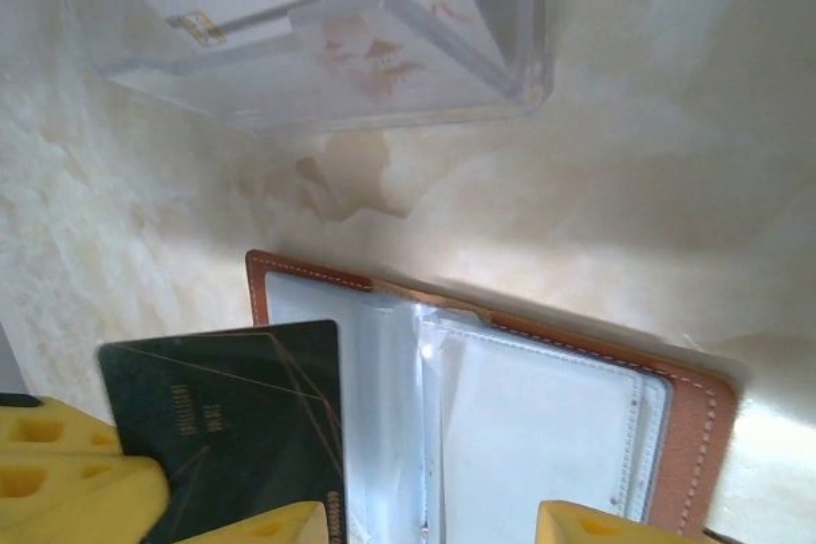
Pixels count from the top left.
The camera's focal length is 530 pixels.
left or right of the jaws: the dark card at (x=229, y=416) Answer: left
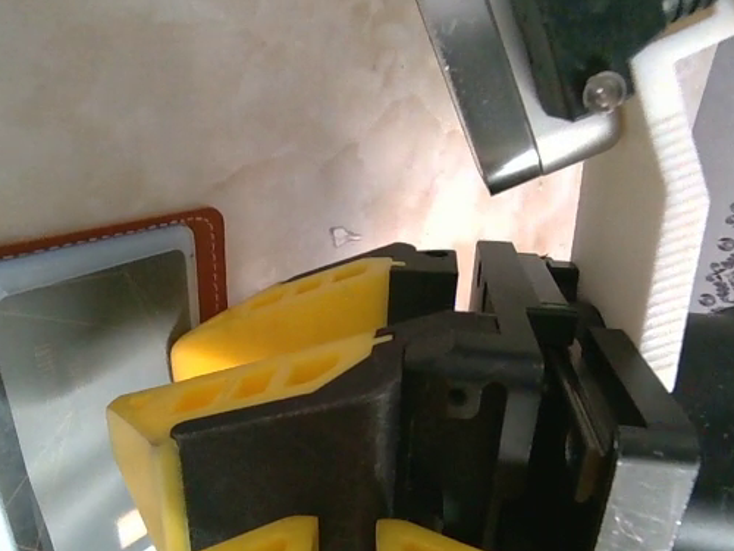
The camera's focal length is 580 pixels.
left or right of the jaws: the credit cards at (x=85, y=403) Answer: left
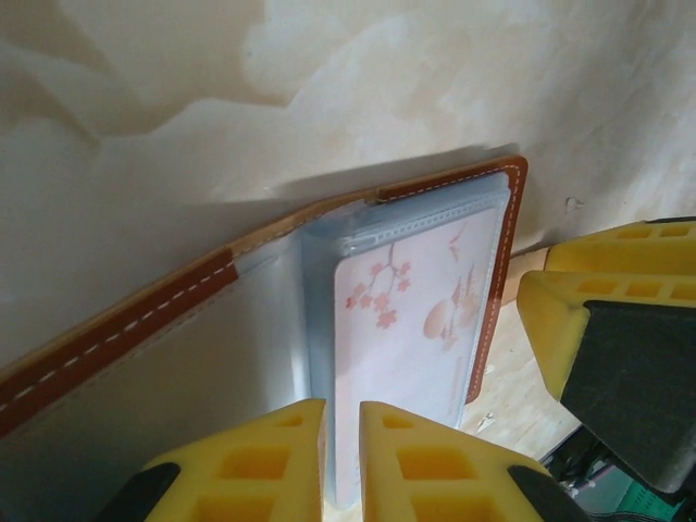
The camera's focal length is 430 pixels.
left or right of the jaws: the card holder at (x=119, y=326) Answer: left
